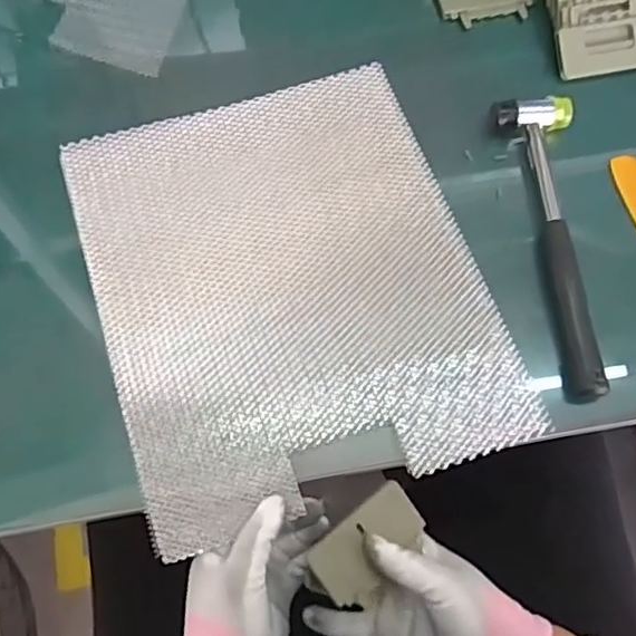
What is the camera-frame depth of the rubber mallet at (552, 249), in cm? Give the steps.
Opposite edges: (533, 99), (573, 404)
Physical size across the line of sight ≈ 23.3 cm
Size in the image = √((573 − 533)² + (404 − 99)²) = 308 px
Focal length ≈ 660 px
Depth = focal length × physical size ÷ size in the image = 660 × 23.3 ÷ 308 = 49.9 cm
